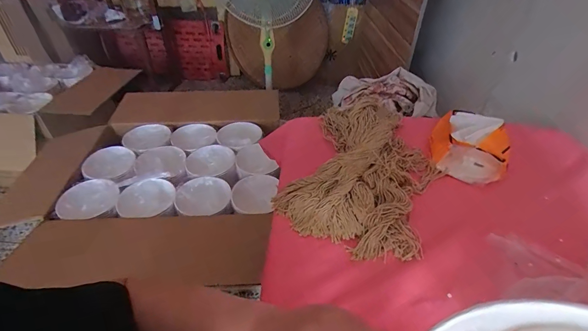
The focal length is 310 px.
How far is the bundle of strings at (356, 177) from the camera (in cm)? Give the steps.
Edges: (380, 99), (301, 236)
True span ≈ 27.4 cm
Span in pixels = √((380 - 301)² + (236 - 99)²) = 158 px
Distance = focal length × true span / span in pixels = 310 × 27.4 / 158 = 53.8 cm
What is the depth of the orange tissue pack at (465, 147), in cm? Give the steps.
Edges: (429, 146), (510, 146)
True span ≈ 14.4 cm
Span in pixels = 510 - 429 = 81 px
Distance = focal length × true span / span in pixels = 310 × 14.4 / 81 = 55.1 cm
